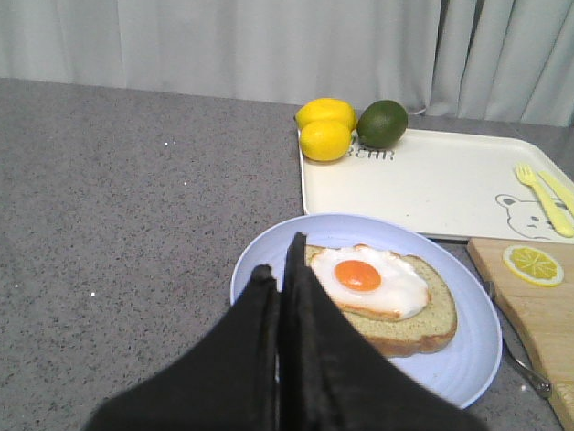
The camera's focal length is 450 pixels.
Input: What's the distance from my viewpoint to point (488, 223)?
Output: approximately 53.7 centimetres
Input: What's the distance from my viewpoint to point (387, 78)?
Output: approximately 76.1 centimetres
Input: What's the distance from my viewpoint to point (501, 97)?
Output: approximately 78.8 centimetres
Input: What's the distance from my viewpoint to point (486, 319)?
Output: approximately 38.3 centimetres
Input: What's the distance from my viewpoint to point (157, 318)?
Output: approximately 37.9 centimetres
